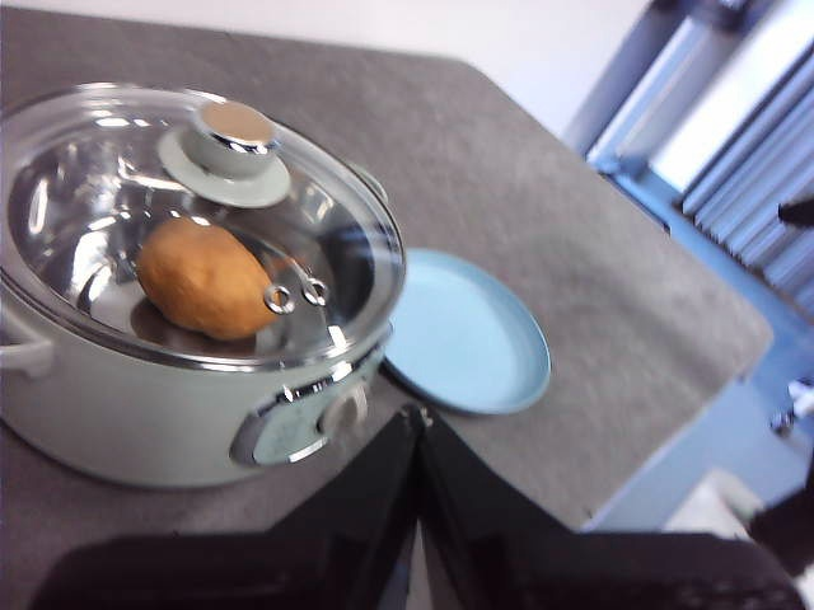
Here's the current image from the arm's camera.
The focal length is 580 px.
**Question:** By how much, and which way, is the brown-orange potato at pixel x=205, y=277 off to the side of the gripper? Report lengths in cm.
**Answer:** left: 12.6 cm

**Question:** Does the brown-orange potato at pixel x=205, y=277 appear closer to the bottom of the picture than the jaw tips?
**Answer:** no

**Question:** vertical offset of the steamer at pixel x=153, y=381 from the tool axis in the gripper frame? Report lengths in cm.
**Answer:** down: 5.4 cm

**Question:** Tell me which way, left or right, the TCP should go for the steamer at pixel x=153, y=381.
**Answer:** left

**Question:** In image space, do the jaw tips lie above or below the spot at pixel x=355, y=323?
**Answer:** below

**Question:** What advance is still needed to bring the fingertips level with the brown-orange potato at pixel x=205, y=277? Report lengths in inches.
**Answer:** 8.4 in

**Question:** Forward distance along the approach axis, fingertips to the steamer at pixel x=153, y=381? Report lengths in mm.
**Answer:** 122 mm

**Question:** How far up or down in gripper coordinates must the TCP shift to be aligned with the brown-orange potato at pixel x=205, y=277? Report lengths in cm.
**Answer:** down: 3.3 cm

